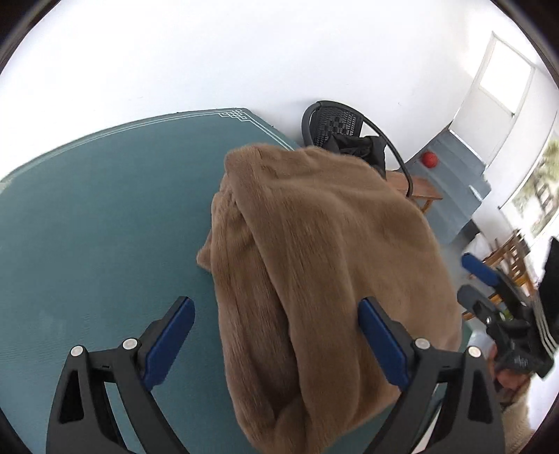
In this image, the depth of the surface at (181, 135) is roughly 0.421 m.
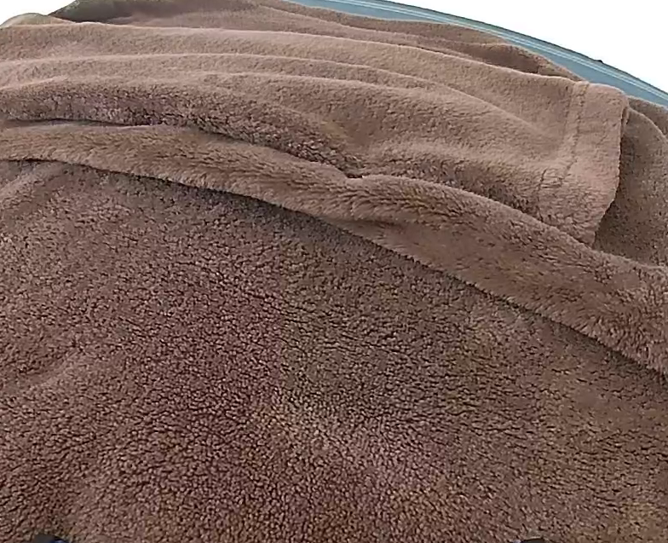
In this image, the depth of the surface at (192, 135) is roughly 0.191 m.
